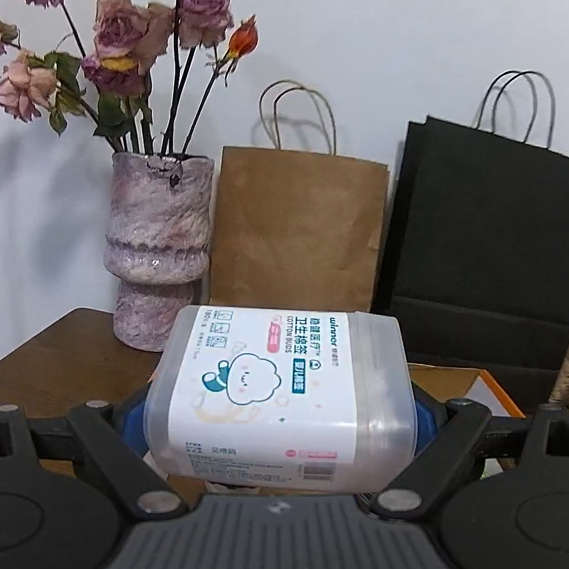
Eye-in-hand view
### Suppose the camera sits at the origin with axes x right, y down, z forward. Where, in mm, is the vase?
(-135, -65, 439)

